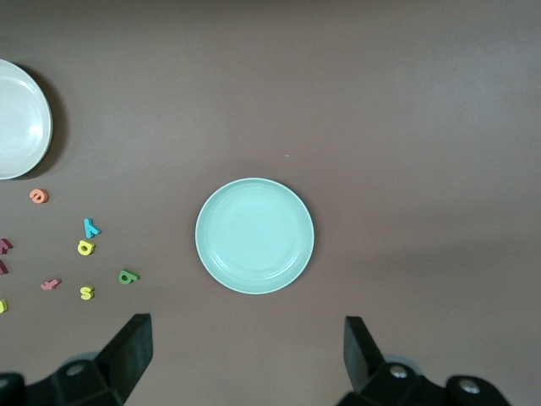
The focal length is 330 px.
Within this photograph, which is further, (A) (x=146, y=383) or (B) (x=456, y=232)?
(A) (x=146, y=383)

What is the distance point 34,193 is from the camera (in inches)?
22.65

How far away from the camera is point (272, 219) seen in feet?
1.841

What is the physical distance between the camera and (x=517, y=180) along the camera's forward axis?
532mm

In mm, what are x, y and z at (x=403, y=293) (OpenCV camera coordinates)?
(229, 157, 570)

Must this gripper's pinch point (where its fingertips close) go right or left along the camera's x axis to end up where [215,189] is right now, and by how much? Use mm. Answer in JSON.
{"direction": "left", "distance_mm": 88}

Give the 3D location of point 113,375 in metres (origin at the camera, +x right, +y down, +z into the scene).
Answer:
(-0.056, 0.061, 0.115)

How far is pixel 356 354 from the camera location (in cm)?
12.6

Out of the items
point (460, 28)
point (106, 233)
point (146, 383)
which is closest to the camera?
point (460, 28)

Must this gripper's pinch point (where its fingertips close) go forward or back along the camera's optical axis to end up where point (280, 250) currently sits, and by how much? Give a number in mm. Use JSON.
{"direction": "forward", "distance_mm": 404}

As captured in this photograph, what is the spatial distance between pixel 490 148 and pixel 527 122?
0.067 meters

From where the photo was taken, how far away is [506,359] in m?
0.574

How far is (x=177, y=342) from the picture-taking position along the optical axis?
0.611 meters

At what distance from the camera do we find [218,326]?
1.971 ft

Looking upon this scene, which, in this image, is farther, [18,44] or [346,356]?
[18,44]

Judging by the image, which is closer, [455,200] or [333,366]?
[455,200]

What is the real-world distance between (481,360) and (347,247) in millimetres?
319

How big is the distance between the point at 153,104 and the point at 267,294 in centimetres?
38.4

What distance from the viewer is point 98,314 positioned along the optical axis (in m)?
0.611

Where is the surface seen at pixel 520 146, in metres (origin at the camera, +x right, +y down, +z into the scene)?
(0.401, -0.093, 0.525)

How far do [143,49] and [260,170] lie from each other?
27.8 cm

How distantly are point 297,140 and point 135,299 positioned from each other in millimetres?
412

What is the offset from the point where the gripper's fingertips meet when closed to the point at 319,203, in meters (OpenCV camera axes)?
(0.091, -0.061, 0.393)

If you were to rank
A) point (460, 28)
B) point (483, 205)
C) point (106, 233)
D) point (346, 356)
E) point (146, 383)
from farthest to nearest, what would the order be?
1. point (146, 383)
2. point (106, 233)
3. point (483, 205)
4. point (460, 28)
5. point (346, 356)

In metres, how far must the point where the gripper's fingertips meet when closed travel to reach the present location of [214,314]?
0.466

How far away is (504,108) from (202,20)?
505 millimetres

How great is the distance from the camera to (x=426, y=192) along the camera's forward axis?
0.543 metres
